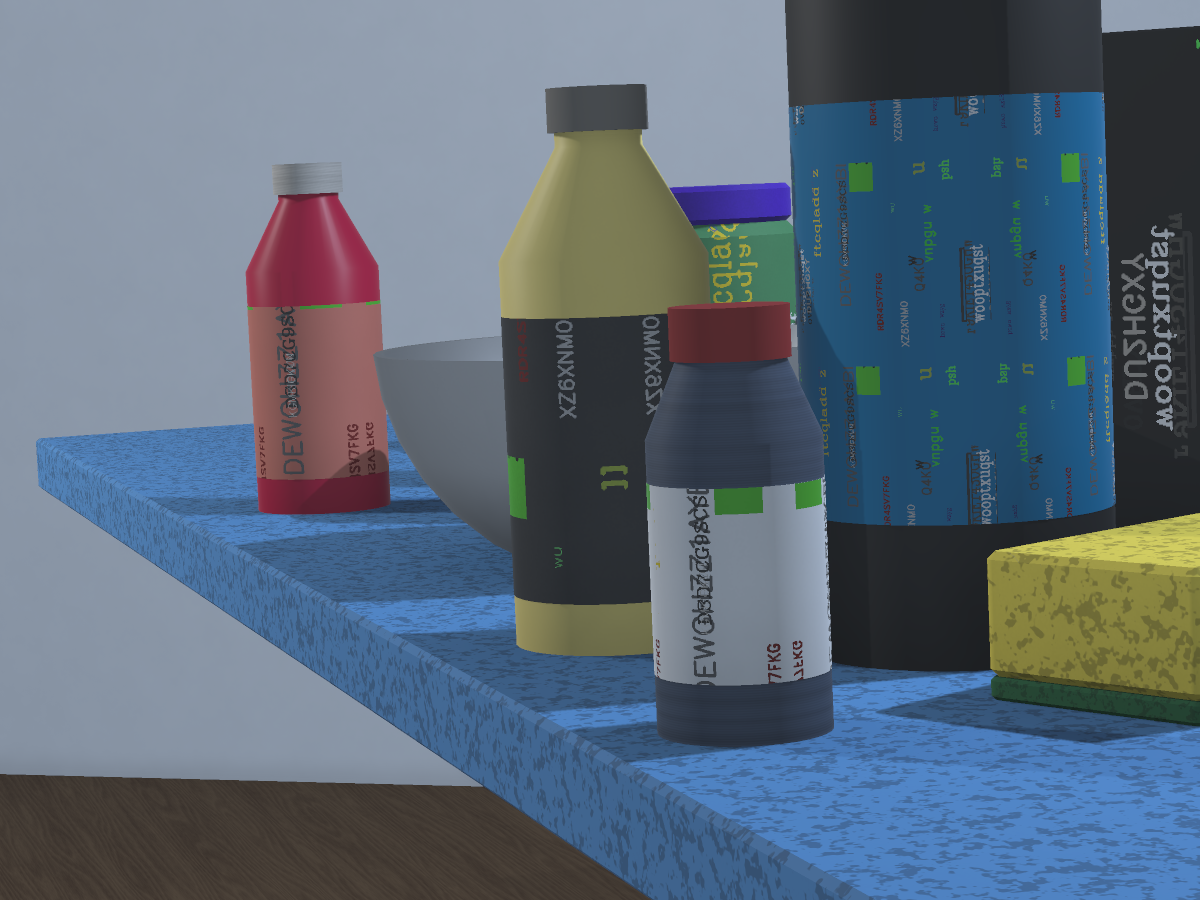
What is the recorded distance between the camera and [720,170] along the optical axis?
401.6 centimetres

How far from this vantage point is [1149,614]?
27.99 inches

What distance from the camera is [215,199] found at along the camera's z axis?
4.260 m

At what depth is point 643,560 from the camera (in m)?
0.845

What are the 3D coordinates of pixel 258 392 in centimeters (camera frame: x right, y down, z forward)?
(-14.7, -2.5, 125.8)

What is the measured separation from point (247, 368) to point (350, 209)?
0.285 meters

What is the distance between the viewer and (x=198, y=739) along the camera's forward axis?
4.359 metres

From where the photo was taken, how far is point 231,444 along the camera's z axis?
1613 mm

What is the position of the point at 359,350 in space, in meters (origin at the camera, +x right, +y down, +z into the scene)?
(-0.103, -0.043, 1.251)

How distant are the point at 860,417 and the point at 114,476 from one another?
0.729m

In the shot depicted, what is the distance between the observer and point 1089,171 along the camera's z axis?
2.626 feet

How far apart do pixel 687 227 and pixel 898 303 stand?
0.295 ft

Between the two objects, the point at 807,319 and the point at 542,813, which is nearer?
the point at 542,813

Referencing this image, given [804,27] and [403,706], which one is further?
[403,706]

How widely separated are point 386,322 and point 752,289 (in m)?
3.067

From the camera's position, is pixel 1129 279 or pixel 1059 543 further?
pixel 1129 279

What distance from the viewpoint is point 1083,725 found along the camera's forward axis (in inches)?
28.05
